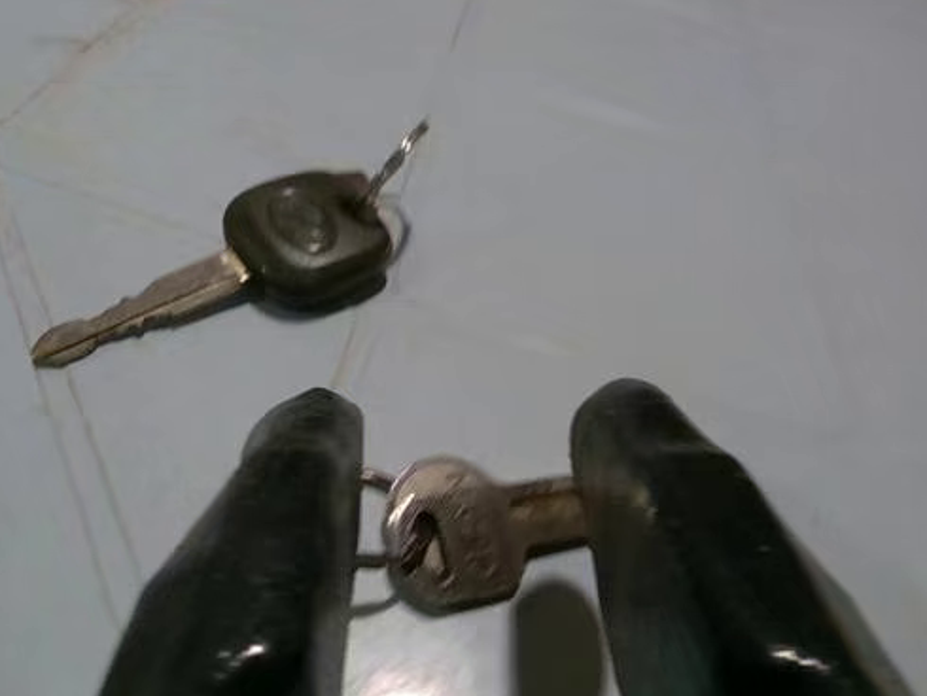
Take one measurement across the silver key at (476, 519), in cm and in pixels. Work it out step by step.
True span ≈ 2.5 cm
Edges: (467, 463), (491, 604)
Span in pixels = √((491 - 467)² + (604 - 463)²) = 143 px
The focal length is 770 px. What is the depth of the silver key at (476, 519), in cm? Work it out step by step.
Distance = focal length · true span / span in pixels = 770 · 2.5 / 143 = 13.5 cm
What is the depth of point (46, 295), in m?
0.154
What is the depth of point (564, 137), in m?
0.219
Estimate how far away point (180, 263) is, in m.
0.164
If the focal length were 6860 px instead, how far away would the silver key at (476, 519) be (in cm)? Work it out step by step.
Distance = focal length · true span / span in pixels = 6860 · 2.5 / 143 = 119.9 cm
